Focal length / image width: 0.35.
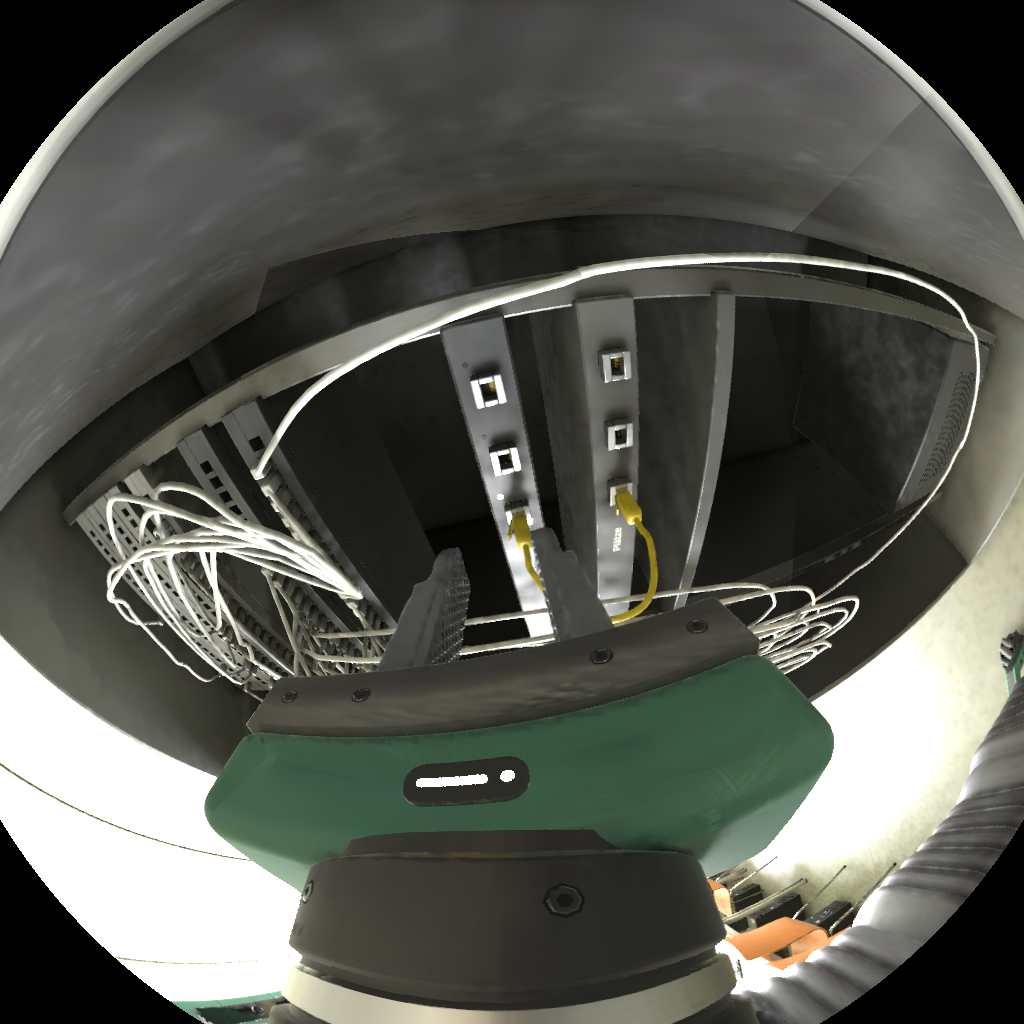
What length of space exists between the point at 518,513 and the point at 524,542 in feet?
0.112

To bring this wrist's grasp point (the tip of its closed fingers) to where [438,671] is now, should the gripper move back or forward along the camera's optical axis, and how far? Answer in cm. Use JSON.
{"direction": "back", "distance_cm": 11.4}

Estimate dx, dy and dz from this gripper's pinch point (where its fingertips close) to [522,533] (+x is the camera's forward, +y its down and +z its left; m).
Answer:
(0.108, -0.007, -0.015)

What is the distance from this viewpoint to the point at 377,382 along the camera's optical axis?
2.306 feet

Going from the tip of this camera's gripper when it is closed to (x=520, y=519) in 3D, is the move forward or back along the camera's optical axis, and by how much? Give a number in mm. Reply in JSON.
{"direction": "forward", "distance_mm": 122}

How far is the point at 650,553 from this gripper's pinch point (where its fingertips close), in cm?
13.4

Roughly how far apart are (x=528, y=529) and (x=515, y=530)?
0.036 ft

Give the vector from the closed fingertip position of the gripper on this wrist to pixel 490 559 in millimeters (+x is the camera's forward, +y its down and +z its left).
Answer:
(670, 89, 45)

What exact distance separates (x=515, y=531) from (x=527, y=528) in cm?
1.0

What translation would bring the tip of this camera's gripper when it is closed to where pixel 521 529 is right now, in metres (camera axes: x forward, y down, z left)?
(0.112, -0.010, -0.014)

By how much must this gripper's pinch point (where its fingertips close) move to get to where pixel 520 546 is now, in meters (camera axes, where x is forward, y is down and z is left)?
(0.108, 0.003, -0.013)

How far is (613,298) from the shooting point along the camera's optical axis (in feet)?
0.706

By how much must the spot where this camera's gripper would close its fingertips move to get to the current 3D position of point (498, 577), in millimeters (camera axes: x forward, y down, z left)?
(623, 124, 24)

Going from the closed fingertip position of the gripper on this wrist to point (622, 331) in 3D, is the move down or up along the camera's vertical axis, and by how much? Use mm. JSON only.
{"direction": "up", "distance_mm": 156}

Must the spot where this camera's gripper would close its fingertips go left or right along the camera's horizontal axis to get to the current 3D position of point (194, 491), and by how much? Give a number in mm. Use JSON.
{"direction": "left", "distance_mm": 194}

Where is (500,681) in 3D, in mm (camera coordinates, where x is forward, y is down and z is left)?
(64, 32, 2)

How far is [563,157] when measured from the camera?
0.144 meters

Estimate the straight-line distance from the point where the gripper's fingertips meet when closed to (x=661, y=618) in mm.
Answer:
120

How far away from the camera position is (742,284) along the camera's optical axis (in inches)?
8.45

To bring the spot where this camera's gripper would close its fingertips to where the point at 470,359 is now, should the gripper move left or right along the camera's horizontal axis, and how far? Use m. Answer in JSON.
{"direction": "left", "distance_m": 0.022}
